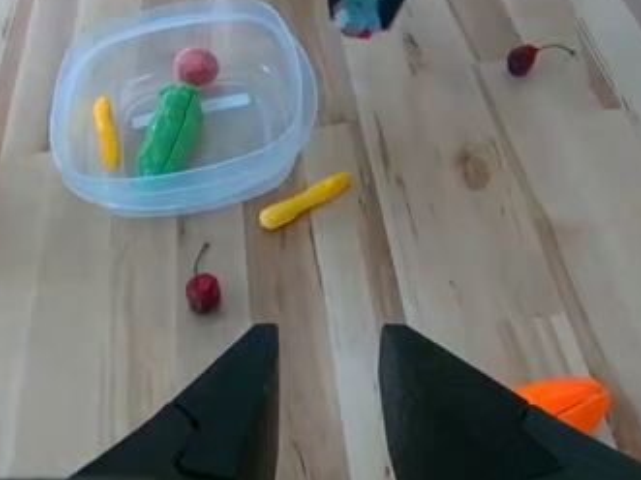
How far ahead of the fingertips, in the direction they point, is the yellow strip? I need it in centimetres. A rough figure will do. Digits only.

29

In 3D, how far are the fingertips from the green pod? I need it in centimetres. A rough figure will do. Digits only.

35

